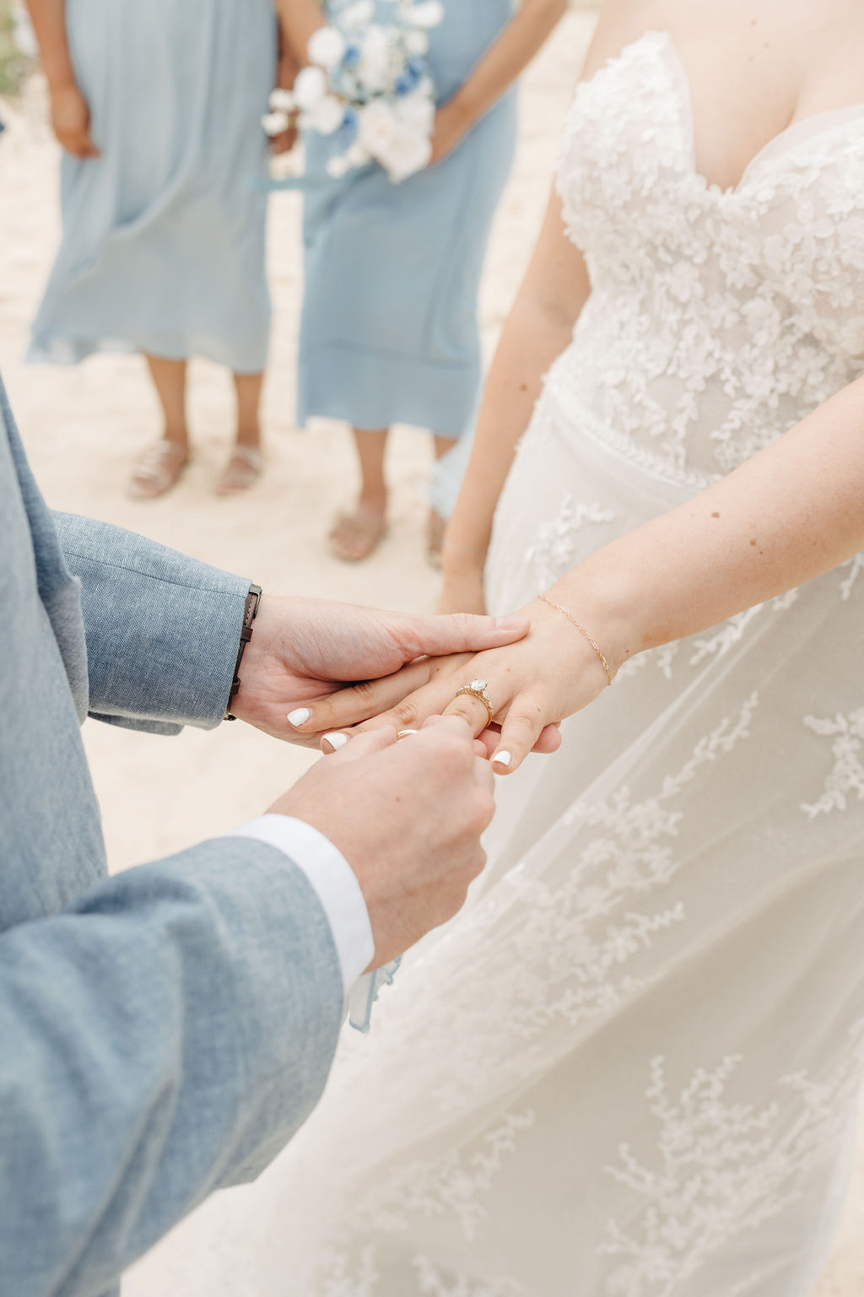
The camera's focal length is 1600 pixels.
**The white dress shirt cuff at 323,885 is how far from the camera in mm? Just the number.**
681

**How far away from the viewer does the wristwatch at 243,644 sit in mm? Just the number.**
933

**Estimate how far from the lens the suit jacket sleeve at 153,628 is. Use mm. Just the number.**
878

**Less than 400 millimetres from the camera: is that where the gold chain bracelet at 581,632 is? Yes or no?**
no

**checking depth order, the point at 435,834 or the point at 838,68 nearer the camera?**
point at 435,834

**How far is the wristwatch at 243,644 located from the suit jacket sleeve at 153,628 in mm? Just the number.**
70

